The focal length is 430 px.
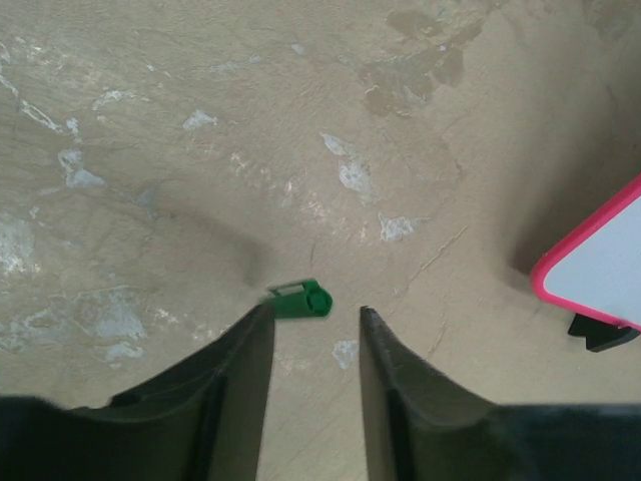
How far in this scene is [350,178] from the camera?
0.669ft

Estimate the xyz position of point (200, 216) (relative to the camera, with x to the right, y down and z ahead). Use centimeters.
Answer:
(-5.0, -1.0, 18.4)

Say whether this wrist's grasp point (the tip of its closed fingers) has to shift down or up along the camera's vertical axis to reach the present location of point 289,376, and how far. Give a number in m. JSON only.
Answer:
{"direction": "down", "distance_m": 0.043}

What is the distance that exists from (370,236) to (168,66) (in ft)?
0.379

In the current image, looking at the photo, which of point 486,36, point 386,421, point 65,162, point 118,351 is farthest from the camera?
point 486,36

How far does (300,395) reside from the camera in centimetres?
22.1

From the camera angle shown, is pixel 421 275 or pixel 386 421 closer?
pixel 386 421

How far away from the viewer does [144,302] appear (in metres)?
0.184

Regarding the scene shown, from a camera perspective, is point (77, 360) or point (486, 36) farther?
point (486, 36)

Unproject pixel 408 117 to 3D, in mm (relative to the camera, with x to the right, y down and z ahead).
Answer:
(43, -59, 207)

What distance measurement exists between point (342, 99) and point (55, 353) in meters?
0.160

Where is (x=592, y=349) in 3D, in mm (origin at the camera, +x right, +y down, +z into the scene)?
(179, 72, 273)

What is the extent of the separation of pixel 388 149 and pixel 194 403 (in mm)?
163

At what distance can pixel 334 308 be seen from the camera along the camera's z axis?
0.216 metres

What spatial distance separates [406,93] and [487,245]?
0.099m

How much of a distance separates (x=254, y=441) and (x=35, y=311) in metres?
0.111

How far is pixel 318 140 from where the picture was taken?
0.637 feet

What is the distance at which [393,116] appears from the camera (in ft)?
0.671

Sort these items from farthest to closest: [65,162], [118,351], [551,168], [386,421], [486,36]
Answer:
[551,168], [486,36], [118,351], [65,162], [386,421]

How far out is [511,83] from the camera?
224 mm

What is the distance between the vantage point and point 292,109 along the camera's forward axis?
18.7cm

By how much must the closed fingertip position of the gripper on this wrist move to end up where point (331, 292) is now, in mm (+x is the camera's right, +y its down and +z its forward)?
(7, 0, 66)

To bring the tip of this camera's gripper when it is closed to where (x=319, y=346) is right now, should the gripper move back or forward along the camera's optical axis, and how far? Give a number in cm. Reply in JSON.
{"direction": "forward", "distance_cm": 7.1}

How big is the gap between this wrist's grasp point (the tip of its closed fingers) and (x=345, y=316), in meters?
0.074

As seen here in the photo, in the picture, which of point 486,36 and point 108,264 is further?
point 486,36

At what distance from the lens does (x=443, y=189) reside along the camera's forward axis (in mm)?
224

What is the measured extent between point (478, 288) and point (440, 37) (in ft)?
0.451
